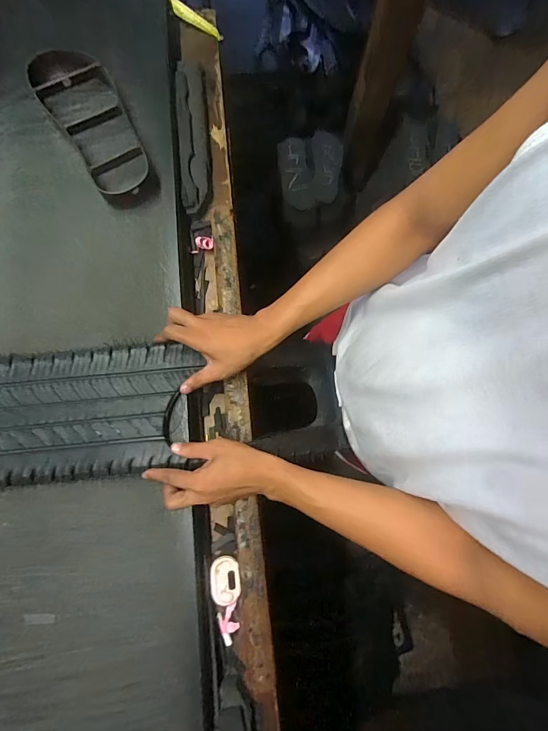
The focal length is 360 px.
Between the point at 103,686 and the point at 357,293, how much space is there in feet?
1.922

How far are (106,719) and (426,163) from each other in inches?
65.27

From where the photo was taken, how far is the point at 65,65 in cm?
54.6

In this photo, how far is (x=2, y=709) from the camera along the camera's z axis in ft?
1.419

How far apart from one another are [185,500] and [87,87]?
24.86 inches

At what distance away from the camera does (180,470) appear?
0.452 m

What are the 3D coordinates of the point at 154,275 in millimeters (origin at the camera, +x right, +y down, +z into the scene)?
(-178, -135, 538)

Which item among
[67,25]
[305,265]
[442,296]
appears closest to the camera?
[442,296]

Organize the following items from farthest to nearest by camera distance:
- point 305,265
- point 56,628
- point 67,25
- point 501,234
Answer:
point 305,265
point 67,25
point 56,628
point 501,234

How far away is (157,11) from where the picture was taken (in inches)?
23.66

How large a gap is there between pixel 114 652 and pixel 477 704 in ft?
4.477

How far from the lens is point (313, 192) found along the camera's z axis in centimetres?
112.0

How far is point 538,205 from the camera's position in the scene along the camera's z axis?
19.7 cm

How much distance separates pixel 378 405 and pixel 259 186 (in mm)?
1675

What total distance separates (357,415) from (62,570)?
0.437 m

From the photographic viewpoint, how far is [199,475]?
441 mm

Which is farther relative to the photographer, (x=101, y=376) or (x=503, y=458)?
(x=101, y=376)

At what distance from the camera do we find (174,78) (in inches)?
23.59

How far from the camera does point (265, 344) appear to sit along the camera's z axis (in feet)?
1.565

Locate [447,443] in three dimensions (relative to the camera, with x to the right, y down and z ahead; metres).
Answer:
(0.136, 0.061, 0.281)

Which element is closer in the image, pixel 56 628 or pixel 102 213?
pixel 56 628

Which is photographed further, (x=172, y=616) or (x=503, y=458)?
(x=172, y=616)

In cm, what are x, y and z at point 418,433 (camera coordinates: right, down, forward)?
(13.0, 6.1, 32.1)
